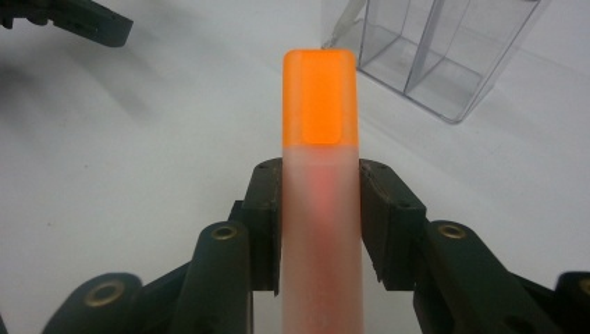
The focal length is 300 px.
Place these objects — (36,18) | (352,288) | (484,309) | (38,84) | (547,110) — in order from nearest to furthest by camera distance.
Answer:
(484,309) → (352,288) → (36,18) → (547,110) → (38,84)

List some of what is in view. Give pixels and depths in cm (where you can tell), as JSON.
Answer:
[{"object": "frosted marker", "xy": [320, 230], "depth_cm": 8.7}, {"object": "clear divided organizer", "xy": [445, 56]}]

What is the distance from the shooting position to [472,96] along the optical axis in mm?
186

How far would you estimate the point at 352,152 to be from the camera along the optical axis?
93 millimetres

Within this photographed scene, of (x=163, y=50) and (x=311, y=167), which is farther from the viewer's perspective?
(x=163, y=50)

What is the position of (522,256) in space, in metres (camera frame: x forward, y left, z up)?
(0.157, -0.119, -0.047)

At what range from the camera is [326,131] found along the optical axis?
92 millimetres

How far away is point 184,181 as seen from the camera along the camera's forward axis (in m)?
0.193

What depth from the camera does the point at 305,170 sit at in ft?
0.297

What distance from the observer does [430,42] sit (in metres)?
0.177

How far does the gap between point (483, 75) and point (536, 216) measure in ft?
0.276

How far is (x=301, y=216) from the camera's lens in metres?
0.089

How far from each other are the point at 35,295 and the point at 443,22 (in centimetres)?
26.3

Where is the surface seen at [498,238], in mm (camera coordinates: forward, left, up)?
(162, -111, -39)

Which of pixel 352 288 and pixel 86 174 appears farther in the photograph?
pixel 86 174

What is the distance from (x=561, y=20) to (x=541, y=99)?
0.103 m

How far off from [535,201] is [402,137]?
0.270ft

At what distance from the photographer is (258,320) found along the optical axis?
14.4 cm
